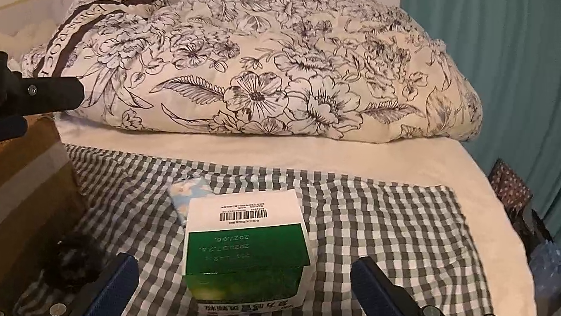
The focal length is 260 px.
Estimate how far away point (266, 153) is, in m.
0.41
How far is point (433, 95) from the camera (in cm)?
38.1
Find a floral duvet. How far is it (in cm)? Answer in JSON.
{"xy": [240, 60], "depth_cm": 41.1}
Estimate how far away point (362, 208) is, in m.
0.28
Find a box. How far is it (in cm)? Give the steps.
Location: (247, 247)
Edge pixels: (183, 257), (309, 248)
Size in the image = √((309 − 183)² + (257 − 248)²) = 126 px
Actual size ≈ 8.9 cm
Depth = focal length × actual size / size in the image = 260 × 8.9 / 126 = 18.4 cm
